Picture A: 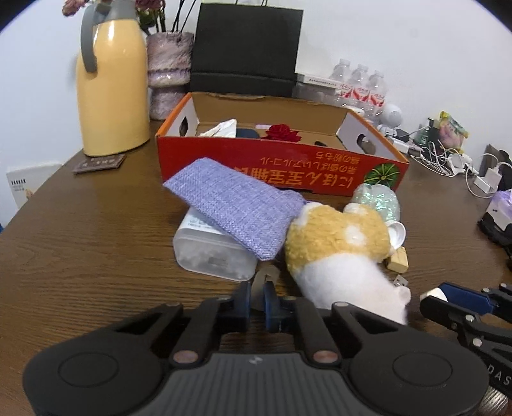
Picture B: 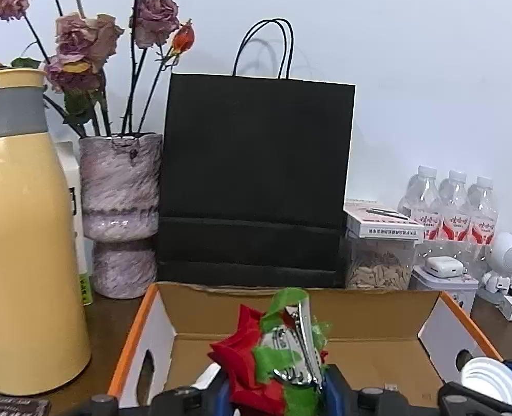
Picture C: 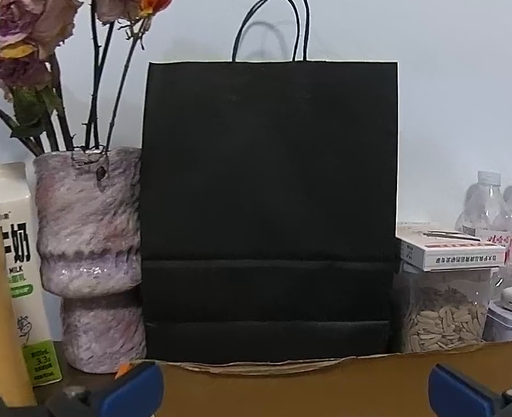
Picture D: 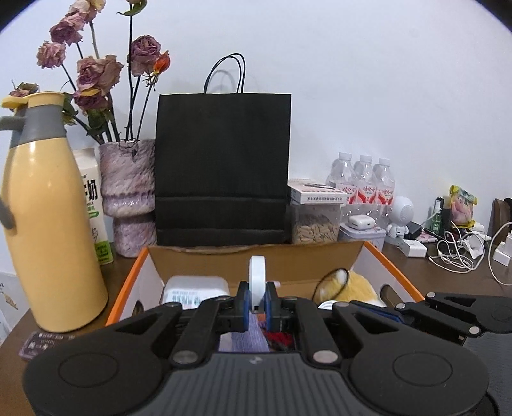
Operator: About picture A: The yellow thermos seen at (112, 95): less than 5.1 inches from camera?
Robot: No
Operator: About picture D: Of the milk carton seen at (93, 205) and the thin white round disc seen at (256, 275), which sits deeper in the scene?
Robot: The milk carton
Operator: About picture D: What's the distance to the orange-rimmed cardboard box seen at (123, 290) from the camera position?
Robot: 8.4 inches
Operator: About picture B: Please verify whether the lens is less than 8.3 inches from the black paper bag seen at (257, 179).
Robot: No
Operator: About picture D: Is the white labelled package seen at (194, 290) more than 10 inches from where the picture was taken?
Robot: No
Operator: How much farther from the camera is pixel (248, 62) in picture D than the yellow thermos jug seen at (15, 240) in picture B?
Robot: 6.0 inches
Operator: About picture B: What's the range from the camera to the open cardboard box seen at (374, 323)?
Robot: 16.1 inches
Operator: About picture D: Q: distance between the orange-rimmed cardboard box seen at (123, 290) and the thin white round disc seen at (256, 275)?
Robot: 6.4 inches
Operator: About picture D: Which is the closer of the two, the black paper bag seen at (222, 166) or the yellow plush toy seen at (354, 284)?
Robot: The yellow plush toy
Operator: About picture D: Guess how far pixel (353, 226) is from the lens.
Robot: 19.3 inches
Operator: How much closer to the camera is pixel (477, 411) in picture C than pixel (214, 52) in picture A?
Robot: 13.6 inches
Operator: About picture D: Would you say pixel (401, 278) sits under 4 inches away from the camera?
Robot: No
